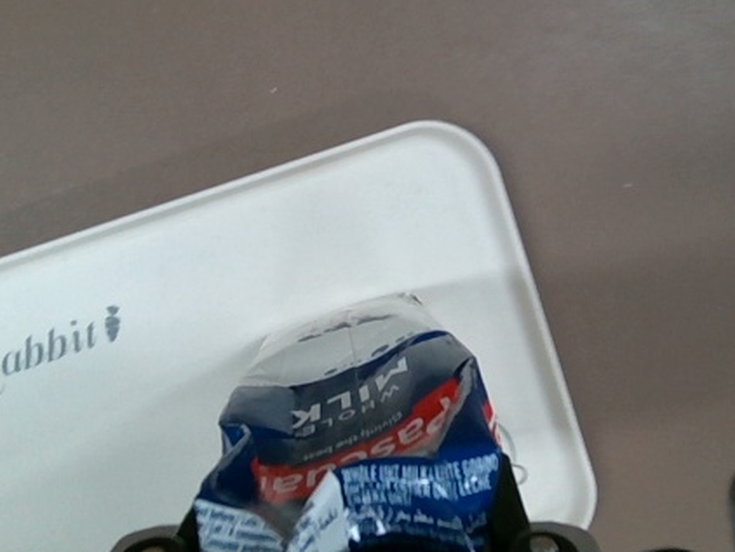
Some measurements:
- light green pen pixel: no light green pen visible
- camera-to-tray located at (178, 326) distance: 31.7 cm
